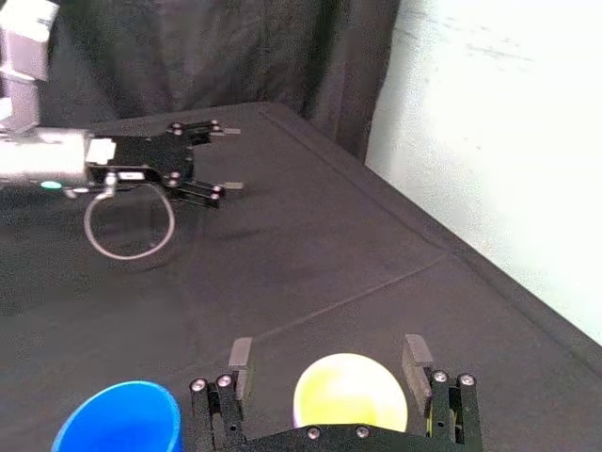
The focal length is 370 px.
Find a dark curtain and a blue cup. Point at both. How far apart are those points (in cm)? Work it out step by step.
Dark curtain: at (189, 48), depth ~ 71.2 cm
Blue cup: at (118, 420), depth ~ 23.5 cm
Gap across the image ~ 48.7 cm
Depth gap = 71.2 - 23.5 = 47.7 cm
Straight-line distance = sqrt(gap across the image**2 + depth gap**2) = sqrt(48.7**2 + 47.7**2) = 68.2 cm
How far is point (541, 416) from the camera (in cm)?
30.2
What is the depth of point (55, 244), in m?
0.441
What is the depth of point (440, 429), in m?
0.138
